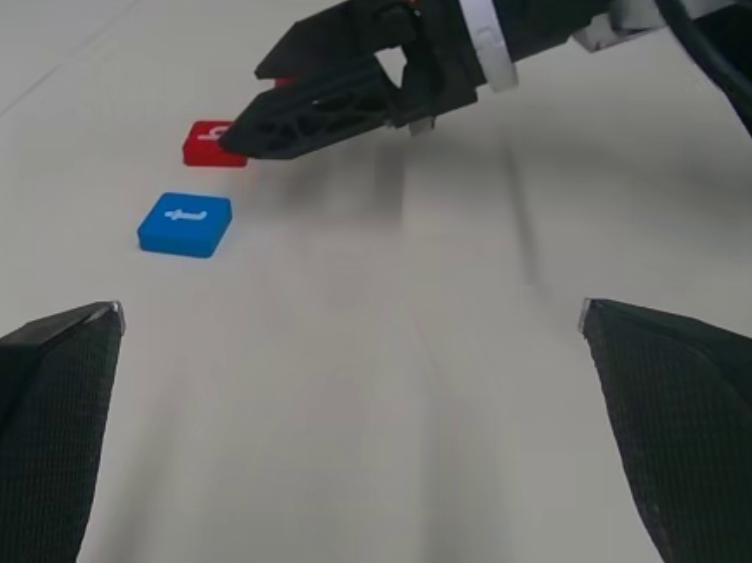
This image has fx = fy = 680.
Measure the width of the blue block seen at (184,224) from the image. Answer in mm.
33 millimetres
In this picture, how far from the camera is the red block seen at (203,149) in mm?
327 millimetres
